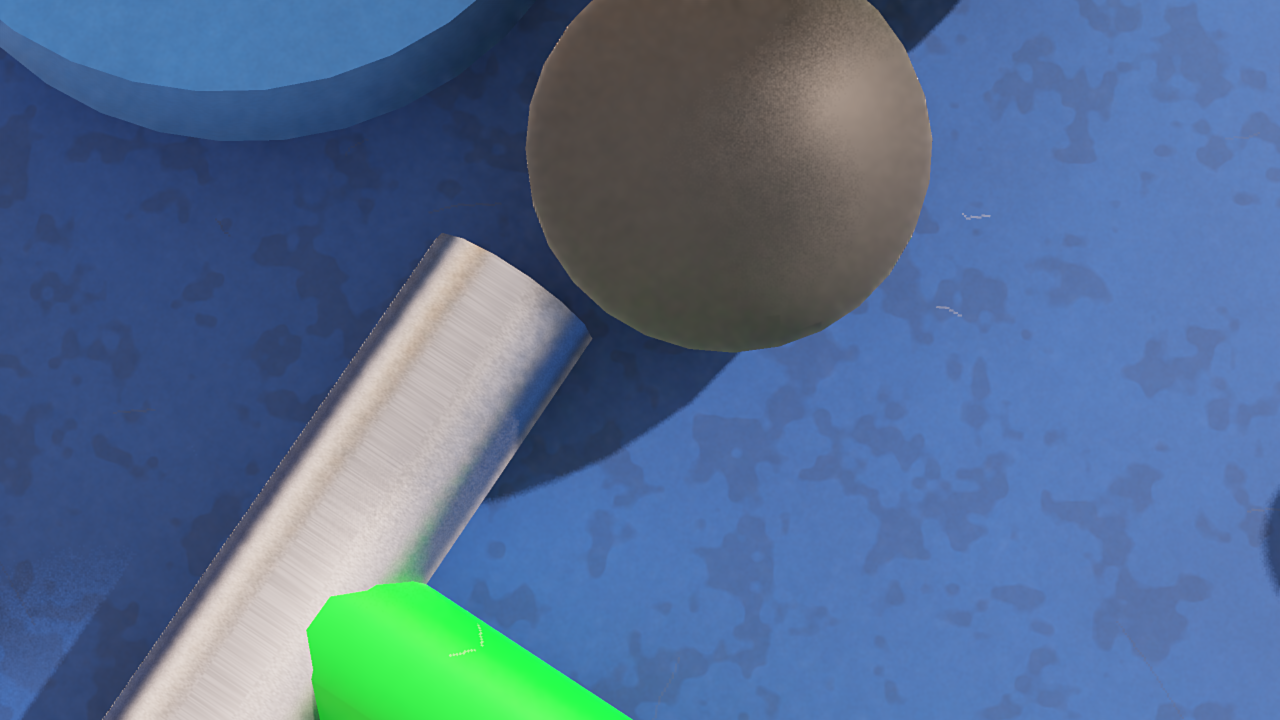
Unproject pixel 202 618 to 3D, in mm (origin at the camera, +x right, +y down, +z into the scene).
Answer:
(-60, 35, 391)

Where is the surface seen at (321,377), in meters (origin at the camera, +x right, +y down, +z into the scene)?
(-0.047, 0.003, 0.423)

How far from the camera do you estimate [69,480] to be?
42.0cm

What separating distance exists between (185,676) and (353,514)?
3.1 centimetres

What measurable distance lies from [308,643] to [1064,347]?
0.396 feet

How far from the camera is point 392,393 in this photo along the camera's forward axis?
0.396 meters

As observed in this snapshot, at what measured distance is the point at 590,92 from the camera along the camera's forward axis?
0.382m

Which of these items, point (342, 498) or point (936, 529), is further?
point (936, 529)

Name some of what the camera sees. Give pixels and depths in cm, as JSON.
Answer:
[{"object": "ball", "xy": [728, 163], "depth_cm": 37.4}]

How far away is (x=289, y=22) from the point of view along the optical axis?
16.16 inches

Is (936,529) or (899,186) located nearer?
(899,186)

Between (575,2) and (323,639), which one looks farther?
(575,2)

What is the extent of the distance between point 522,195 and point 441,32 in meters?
0.030

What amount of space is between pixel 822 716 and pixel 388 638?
0.066m

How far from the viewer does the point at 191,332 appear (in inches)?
16.73

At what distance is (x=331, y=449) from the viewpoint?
0.396 meters

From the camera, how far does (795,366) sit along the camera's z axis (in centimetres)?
42.4

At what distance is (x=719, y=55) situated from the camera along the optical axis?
0.376m
